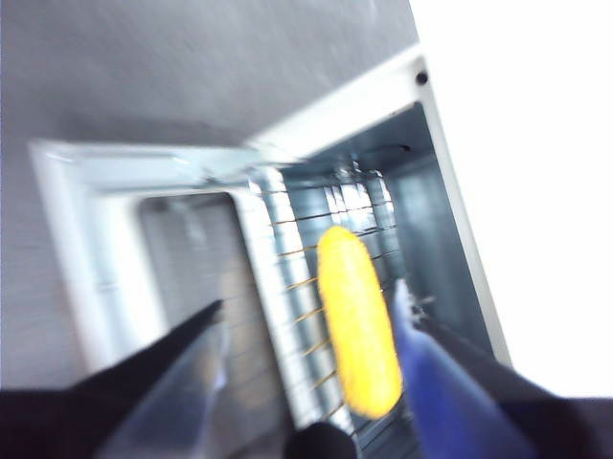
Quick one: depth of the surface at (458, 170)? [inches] about 9.9 inches
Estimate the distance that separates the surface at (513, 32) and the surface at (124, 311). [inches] about 10.6 inches
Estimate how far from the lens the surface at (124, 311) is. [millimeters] about 250 millimeters
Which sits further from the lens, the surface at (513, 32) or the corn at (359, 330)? the corn at (359, 330)
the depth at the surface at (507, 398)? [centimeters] about 7.8 centimeters
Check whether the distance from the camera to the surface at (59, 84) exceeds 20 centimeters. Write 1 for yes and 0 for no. 1
